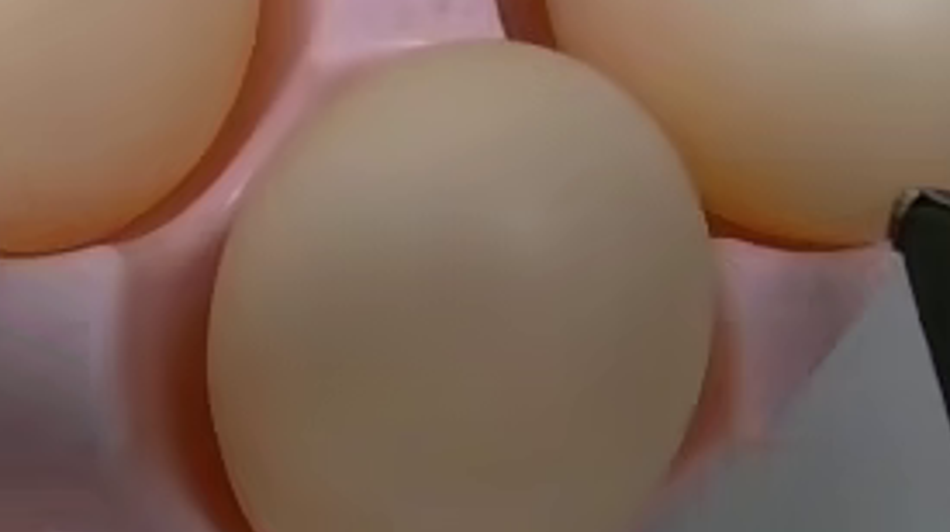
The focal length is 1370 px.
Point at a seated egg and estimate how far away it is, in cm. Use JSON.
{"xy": [457, 323], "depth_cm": 9.1}
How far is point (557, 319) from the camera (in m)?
0.093
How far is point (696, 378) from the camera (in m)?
0.101
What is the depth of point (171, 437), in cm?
10.5
